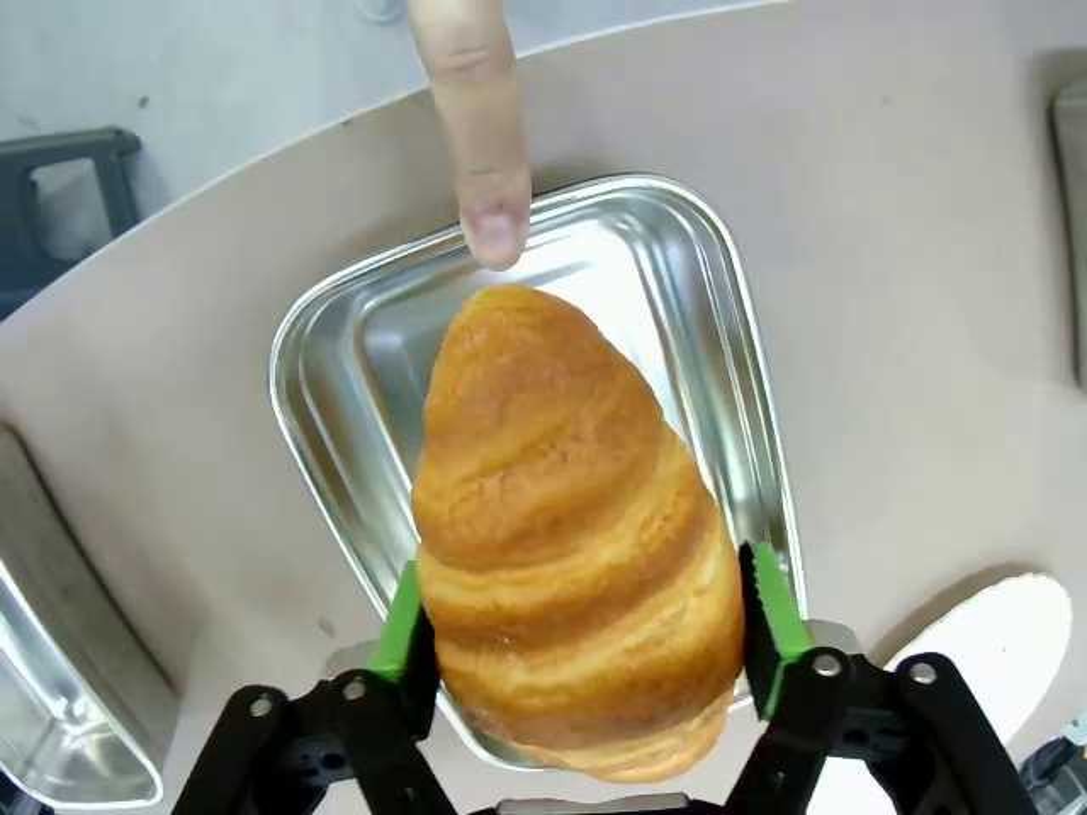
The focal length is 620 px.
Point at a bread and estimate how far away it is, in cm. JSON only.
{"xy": [568, 544], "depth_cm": 10.2}
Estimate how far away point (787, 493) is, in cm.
17.6
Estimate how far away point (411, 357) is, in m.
0.204
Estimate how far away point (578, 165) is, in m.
0.193
